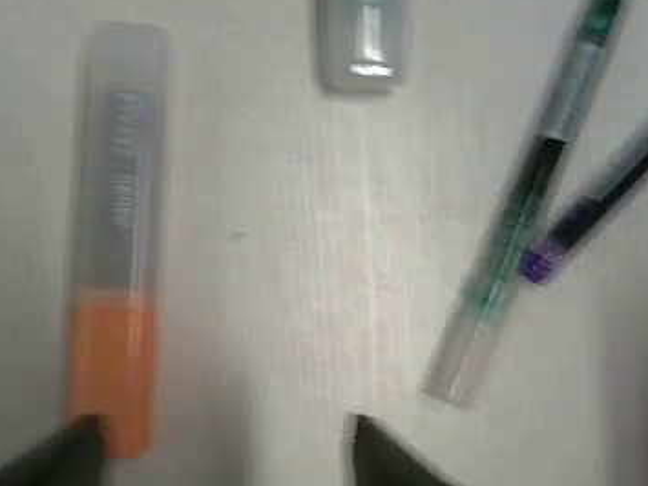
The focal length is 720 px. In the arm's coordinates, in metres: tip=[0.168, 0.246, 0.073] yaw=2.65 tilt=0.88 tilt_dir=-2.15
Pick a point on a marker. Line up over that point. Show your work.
Marker: at (468, 342)
Going straight down, the gripper lands at: (211, 404)
Error right in the image ≈ 0.077 m
Error up in the image ≈ 0.020 m
Image right, in the arm's axes = (cos(yaw), sin(yaw)) = (cos(2.65), sin(2.65)) = (-0.882, 0.472)
Image up, in the arm's axes = (-sin(yaw), cos(yaw)) = (-0.472, -0.882)
Move = error right × image right + error up × image up = 0.077 × (-0.882, 0.472) + 0.020 × (-0.472, -0.882) = (-0.077, 0.019) m
Goal = tip + move = (0.168, 0.246) + (-0.077, 0.019) = (0.091, 0.265) m
Distance to move = √((-0.077)² + 0.019²) = 0.079 m
Already lined up (within 0.02 m)? 0.079 ≥ 0.02, so no
